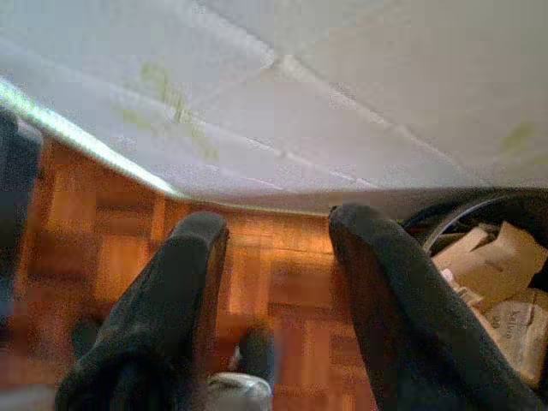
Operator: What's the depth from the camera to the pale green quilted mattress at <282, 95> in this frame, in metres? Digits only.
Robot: 0.195
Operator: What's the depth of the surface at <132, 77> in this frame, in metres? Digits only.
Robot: 0.197
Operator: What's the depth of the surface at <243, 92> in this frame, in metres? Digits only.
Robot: 0.196
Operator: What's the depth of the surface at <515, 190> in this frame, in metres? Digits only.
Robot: 0.372
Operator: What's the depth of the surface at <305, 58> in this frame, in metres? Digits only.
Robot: 0.157
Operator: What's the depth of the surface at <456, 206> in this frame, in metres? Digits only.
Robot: 0.416
